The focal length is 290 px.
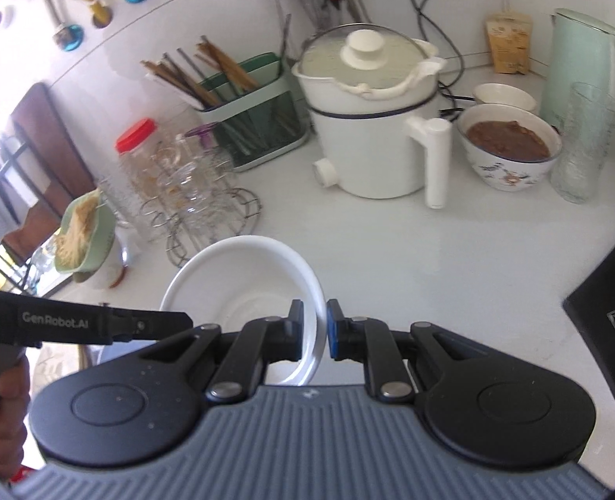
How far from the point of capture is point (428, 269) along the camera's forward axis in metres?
0.30

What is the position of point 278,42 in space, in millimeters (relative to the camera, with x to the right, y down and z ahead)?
(-57, -395, 446)

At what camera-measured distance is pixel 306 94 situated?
0.31 m

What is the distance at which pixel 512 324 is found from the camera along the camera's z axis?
0.23 m

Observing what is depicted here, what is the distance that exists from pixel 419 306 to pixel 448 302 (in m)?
0.03

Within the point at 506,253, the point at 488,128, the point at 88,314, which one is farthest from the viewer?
the point at 488,128

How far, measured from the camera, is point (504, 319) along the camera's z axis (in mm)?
237

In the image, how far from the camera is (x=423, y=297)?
0.28m

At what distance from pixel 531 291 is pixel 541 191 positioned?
0.561ft

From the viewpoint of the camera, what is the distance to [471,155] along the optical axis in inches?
12.33

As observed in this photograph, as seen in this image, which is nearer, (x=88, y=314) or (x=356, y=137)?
(x=88, y=314)

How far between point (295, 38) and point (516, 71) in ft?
1.96

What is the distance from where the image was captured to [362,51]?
26.1cm

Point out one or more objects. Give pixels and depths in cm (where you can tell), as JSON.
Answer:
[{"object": "white electric pot", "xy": [370, 124], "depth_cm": 28.2}, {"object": "glass tumbler", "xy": [581, 144]}, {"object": "green kettle", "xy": [577, 65]}]

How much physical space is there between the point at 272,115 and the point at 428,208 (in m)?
0.31

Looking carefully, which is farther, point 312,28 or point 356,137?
point 312,28

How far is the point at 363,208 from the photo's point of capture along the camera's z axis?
1.248 ft

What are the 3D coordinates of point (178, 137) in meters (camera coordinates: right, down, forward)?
(-0.214, -0.182, 0.414)
